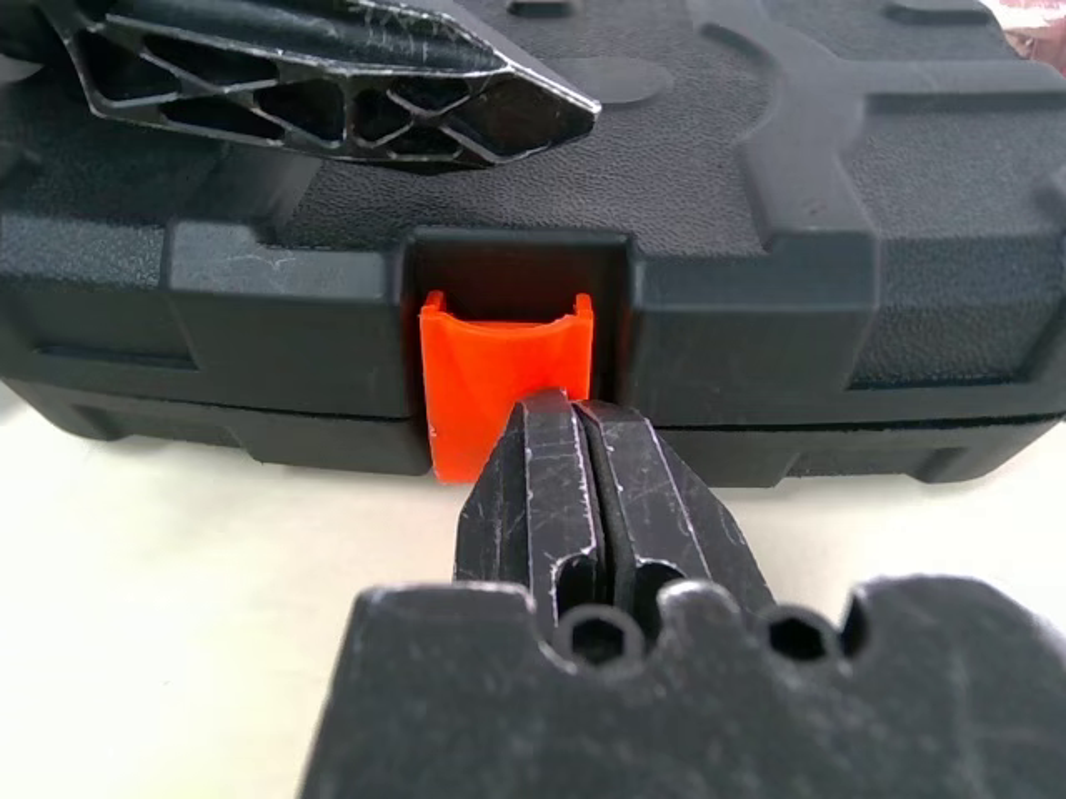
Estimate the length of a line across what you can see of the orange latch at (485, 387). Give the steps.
Actual size: about 2.7 cm
Edges: (425, 387), (588, 387)
Apparent size = 588 - 425 = 163 px
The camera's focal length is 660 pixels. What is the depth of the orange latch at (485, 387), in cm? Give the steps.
Distance from the camera = focal length * actual size / apparent size = 660 * 2.7 / 163 = 10.9 cm
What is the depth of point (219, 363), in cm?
11.4
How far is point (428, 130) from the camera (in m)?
0.098
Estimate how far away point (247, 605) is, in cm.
12.9
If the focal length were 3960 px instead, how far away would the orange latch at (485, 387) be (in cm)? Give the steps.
Distance from the camera = focal length * actual size / apparent size = 3960 * 2.7 / 163 = 65.6 cm
